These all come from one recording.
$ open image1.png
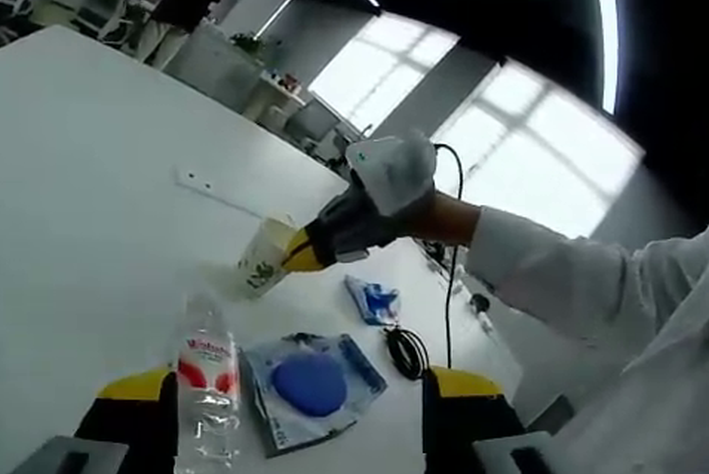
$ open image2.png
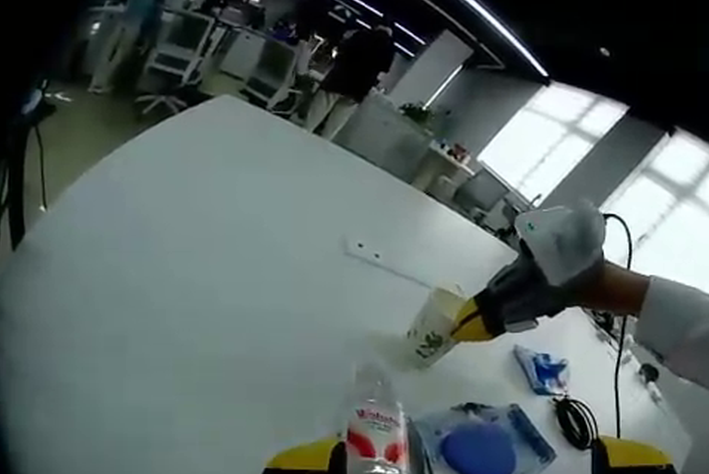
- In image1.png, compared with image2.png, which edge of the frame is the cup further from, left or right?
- Right.
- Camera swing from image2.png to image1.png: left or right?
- Right.
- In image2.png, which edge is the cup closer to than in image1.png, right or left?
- Right.
